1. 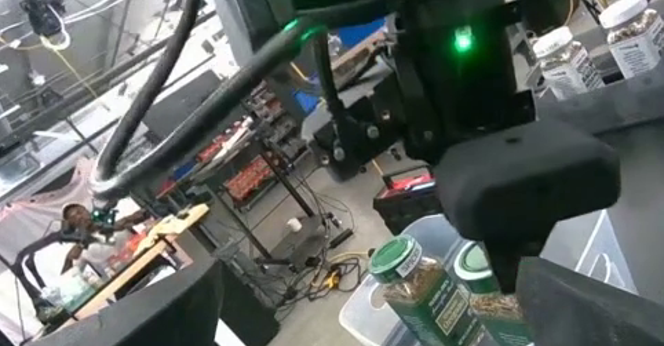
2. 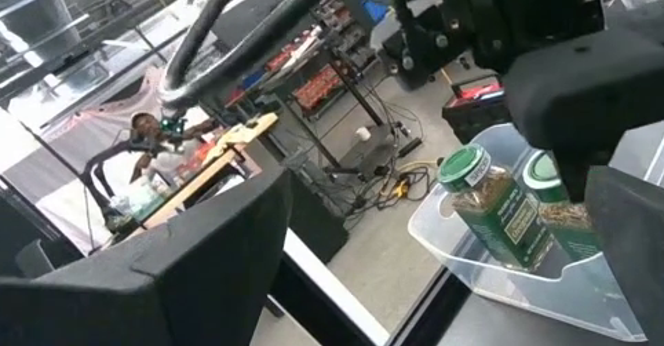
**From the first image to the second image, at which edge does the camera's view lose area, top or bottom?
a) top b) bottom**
a

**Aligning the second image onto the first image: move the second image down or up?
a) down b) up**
a

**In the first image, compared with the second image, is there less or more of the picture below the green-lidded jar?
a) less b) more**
a

